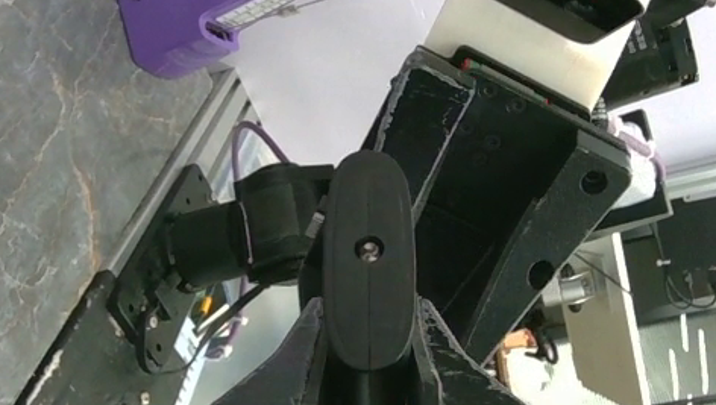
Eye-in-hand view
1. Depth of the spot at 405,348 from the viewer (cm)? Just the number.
9.8
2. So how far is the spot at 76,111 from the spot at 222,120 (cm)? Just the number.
24.4
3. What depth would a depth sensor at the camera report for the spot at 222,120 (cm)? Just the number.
71.6
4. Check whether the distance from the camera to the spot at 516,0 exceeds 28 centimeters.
nope
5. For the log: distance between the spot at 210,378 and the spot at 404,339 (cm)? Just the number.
49.4
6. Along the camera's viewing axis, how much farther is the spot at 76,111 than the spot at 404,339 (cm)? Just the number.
38.1
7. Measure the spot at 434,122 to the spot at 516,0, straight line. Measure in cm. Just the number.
4.5
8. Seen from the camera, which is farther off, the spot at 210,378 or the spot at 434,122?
spot at 210,378
